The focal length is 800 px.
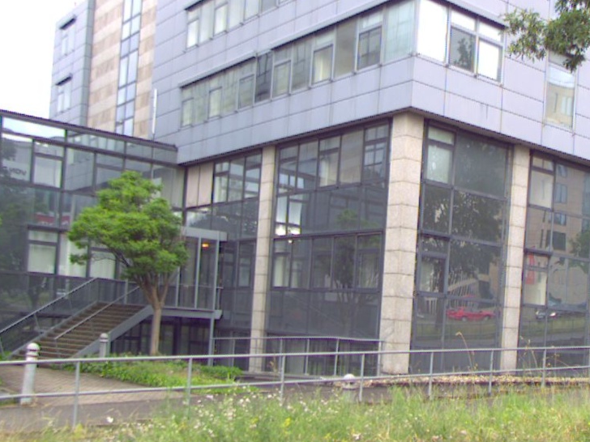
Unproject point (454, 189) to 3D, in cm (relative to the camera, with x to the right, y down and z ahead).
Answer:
(505, -98, 2538)

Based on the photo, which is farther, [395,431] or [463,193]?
[463,193]

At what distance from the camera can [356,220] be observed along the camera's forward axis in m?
26.0

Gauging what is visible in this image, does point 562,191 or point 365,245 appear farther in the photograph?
point 562,191

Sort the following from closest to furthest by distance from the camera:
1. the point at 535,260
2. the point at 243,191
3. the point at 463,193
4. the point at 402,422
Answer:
1. the point at 402,422
2. the point at 463,193
3. the point at 535,260
4. the point at 243,191

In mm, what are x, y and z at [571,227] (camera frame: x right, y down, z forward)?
(10043, 200, 28723)

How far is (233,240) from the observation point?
32590 millimetres

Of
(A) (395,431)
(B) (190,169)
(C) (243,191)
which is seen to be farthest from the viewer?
(B) (190,169)

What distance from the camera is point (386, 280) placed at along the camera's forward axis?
24157 mm

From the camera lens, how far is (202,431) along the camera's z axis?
633 centimetres

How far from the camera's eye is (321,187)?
27.8 m

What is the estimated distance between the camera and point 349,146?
94.8 ft

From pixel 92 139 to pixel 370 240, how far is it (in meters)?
14.0

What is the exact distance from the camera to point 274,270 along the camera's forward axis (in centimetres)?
2968

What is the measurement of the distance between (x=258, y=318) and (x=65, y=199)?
961 centimetres

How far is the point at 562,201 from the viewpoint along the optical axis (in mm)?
28452

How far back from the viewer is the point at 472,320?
25616 mm

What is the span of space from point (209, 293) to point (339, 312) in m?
11.8

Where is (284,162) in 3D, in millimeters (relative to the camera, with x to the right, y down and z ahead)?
(-365, -2093, 30655)

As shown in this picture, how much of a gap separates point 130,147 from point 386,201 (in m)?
14.4

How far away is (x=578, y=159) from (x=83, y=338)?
18787 millimetres

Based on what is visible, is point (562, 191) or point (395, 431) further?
point (562, 191)

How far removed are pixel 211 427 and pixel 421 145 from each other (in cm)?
1901
